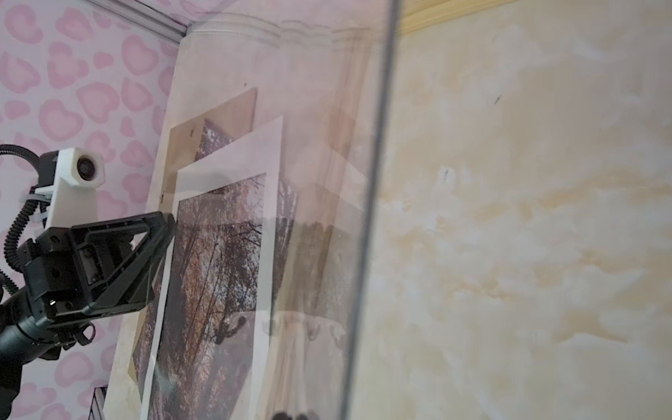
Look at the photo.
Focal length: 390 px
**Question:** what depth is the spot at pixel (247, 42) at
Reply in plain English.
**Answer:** Estimated at 49.5 centimeters.

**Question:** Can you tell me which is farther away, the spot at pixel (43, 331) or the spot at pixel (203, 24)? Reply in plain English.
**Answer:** It's the spot at pixel (203, 24).

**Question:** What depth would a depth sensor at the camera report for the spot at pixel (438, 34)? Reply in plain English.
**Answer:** That's 26.9 centimeters.

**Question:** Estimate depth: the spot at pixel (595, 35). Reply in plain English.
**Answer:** 20.1 centimeters from the camera.

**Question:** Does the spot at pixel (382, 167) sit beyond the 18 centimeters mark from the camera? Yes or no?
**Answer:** yes

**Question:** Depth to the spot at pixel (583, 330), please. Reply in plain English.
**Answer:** Around 18.3 centimeters.

